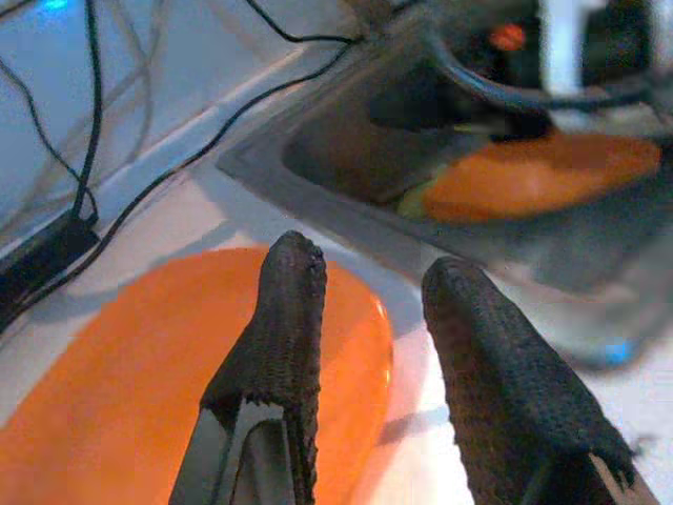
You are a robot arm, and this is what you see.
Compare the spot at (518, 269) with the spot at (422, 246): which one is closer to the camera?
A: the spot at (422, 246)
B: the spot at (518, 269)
B: the spot at (518, 269)

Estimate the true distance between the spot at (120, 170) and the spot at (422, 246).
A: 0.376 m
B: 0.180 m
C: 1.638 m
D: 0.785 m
A: 0.376 m

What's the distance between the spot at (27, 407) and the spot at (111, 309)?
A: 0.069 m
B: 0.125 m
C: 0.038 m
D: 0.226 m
A: 0.069 m

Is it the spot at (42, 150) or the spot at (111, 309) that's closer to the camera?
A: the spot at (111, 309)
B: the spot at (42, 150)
A: the spot at (111, 309)

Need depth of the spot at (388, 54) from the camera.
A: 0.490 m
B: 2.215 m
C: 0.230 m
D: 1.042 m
A: 0.490 m

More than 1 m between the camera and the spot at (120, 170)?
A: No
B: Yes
A: No

